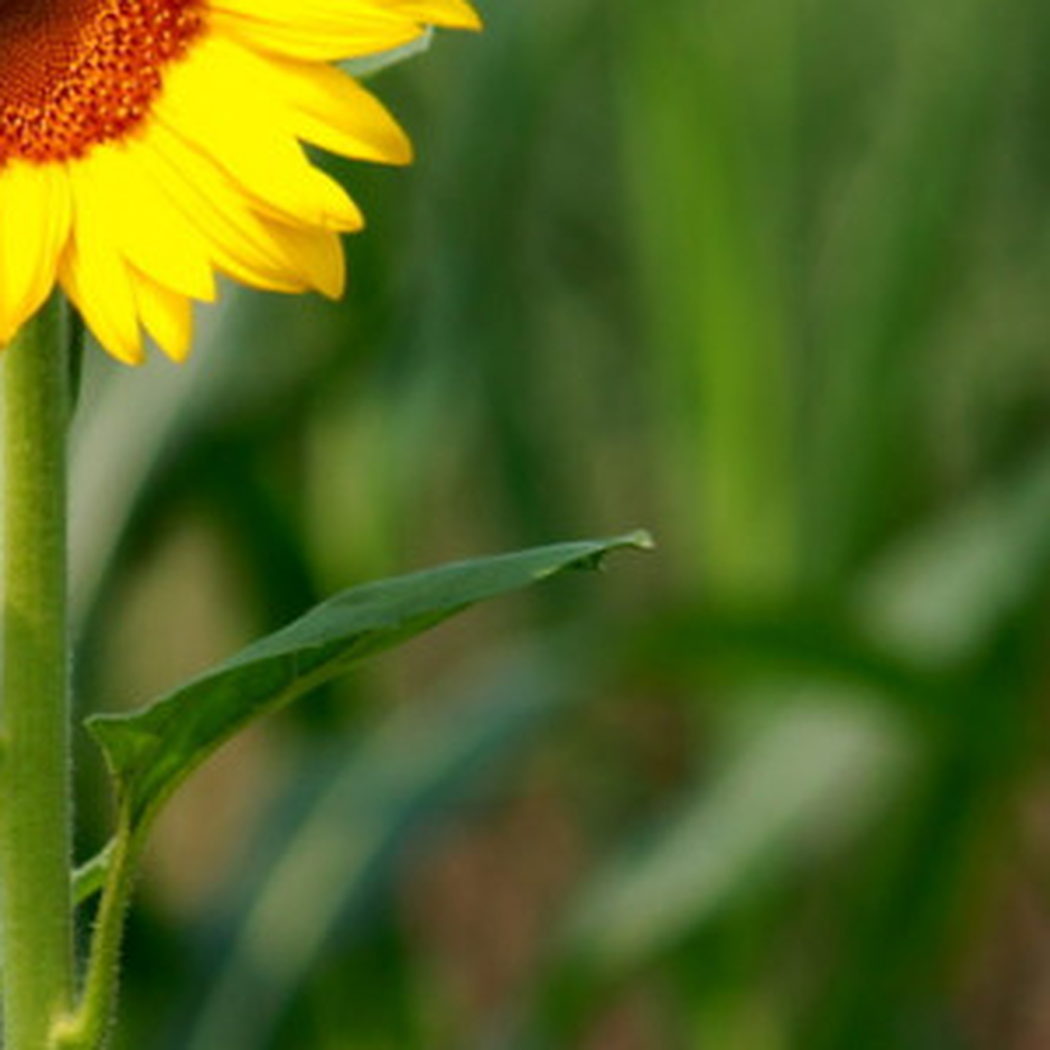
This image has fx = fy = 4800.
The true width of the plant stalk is 0.012 m.
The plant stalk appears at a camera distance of 0.791 m.
